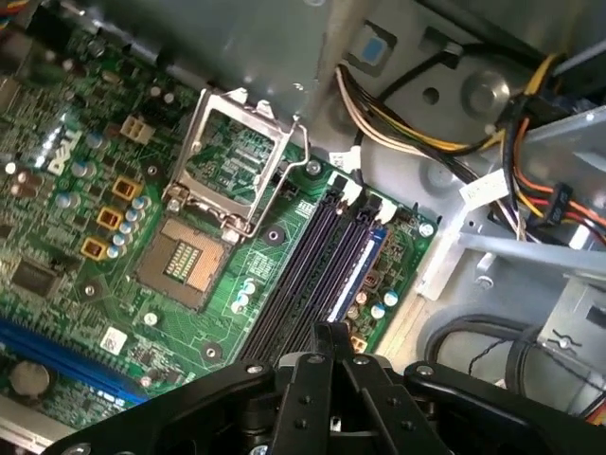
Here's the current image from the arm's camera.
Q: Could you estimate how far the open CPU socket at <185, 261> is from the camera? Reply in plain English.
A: In this image, the depth of the open CPU socket at <185, 261> is roughly 20.7cm.
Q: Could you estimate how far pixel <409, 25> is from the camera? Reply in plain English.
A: In this image, the depth of pixel <409, 25> is roughly 21.4cm.
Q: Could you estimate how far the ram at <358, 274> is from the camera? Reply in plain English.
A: In this image, the depth of the ram at <358, 274> is roughly 20.2cm.
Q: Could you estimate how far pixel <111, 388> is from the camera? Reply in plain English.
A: In this image, the depth of pixel <111, 388> is roughly 20.0cm.
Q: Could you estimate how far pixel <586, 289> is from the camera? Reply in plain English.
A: In this image, the depth of pixel <586, 289> is roughly 17.4cm.
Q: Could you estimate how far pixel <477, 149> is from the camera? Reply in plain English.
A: In this image, the depth of pixel <477, 149> is roughly 20.1cm.
